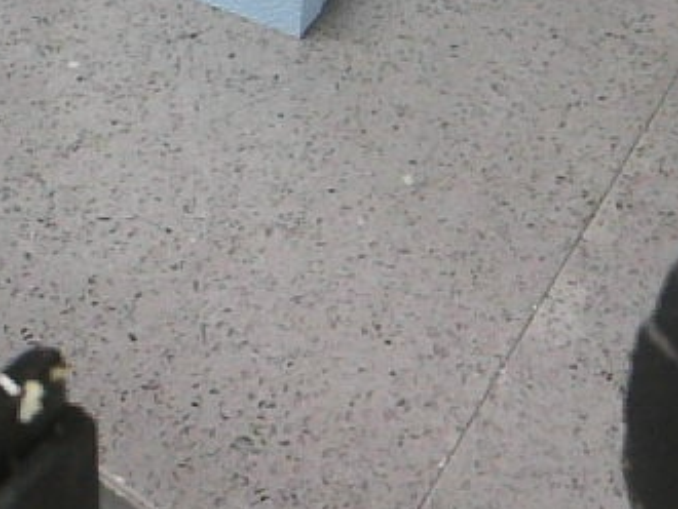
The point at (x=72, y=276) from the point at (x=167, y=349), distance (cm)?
4.1 centimeters
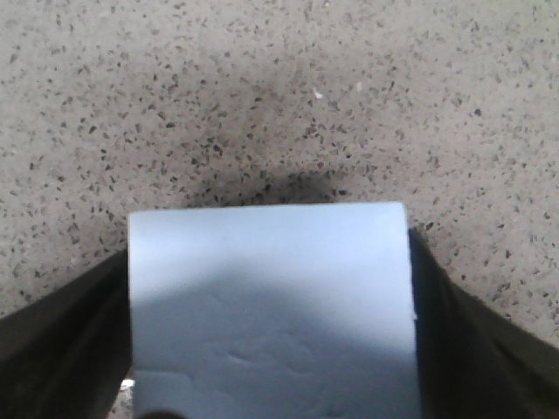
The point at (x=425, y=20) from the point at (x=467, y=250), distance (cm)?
8.7 centimeters
